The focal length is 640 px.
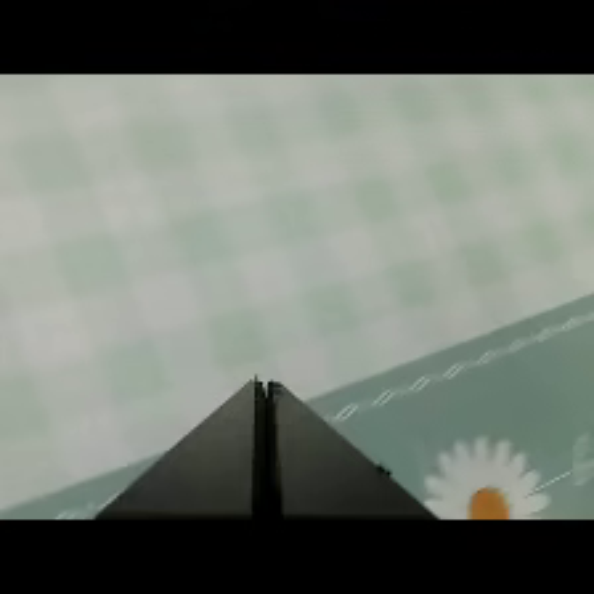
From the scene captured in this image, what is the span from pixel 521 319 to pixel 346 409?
0.627ft

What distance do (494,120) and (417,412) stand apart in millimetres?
278

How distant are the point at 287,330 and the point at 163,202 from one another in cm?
12.8

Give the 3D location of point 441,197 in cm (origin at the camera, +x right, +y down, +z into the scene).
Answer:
(14.2, -9.5, 54.8)

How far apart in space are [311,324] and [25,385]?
20.2cm

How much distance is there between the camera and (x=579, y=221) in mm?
601

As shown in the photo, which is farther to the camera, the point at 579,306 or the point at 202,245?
the point at 579,306

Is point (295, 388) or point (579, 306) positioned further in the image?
point (579, 306)

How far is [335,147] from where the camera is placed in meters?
0.510

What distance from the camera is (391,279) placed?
1.679ft

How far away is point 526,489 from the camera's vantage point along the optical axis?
51.7 centimetres

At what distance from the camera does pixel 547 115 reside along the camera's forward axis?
0.602 meters

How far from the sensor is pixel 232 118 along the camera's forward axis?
1.586 feet

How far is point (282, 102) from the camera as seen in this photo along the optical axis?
499 mm

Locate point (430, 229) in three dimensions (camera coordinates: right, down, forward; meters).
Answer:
(0.130, -0.066, 0.538)

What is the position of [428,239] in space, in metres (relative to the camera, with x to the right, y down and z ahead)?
(0.127, -0.057, 0.534)

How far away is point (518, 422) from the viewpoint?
0.528m

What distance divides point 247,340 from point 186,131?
16.1 centimetres

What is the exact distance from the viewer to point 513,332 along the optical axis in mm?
546

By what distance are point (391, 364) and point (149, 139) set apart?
0.810 feet

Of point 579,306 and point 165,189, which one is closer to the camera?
point 165,189
